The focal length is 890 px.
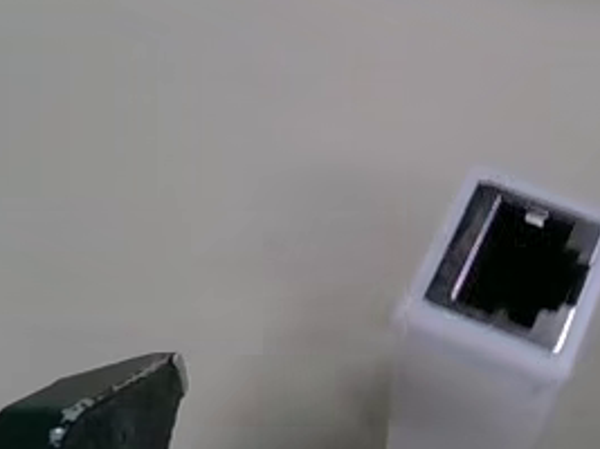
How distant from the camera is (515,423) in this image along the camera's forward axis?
8.8 centimetres

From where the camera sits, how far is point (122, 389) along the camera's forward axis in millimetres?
83

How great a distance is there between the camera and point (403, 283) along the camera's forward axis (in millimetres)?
118

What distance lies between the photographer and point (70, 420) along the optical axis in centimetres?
7.3

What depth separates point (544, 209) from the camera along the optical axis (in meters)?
0.091

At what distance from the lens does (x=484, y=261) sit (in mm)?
90

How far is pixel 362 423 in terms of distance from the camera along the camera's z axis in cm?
10.9

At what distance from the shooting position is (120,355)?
11.6 cm

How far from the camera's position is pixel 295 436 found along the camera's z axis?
0.357 ft
